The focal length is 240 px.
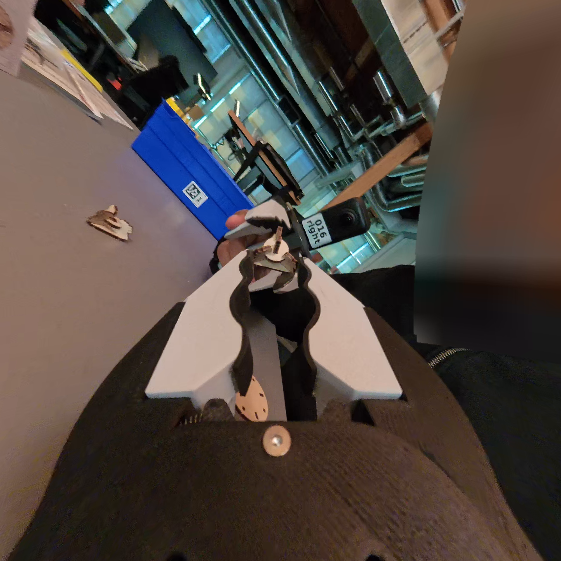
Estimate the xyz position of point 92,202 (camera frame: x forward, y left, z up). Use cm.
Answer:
(21.5, 17.2, 7.1)

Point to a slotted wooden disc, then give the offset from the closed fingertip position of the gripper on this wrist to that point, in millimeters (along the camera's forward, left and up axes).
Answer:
[252, 401], offset (56, 25, -121)

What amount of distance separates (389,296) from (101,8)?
595.1 cm

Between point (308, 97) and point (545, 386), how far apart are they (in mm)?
5821

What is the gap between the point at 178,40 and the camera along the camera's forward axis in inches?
181.52

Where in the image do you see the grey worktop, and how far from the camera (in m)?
[75,288], 0.141 m

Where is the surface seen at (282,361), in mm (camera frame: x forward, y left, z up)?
(509, -4, -176)

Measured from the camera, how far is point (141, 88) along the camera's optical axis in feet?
6.023

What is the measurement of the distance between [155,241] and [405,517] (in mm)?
291

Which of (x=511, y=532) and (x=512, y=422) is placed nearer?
(x=511, y=532)

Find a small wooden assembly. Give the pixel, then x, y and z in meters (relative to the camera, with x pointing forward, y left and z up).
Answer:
(273, 258), at (0.153, 0.005, 0.015)

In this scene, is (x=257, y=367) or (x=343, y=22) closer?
(x=257, y=367)

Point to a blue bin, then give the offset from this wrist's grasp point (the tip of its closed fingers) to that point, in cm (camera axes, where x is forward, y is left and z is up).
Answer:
(188, 170), offset (29.0, 17.3, 19.3)

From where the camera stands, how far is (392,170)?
121.74 inches

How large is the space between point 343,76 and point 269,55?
5.505 ft

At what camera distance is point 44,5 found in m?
1.553

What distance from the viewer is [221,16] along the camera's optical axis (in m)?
4.892

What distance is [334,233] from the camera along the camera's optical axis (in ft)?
0.972

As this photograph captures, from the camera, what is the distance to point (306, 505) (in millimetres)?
42

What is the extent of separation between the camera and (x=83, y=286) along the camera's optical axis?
147 millimetres

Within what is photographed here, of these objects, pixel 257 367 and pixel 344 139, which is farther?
pixel 344 139
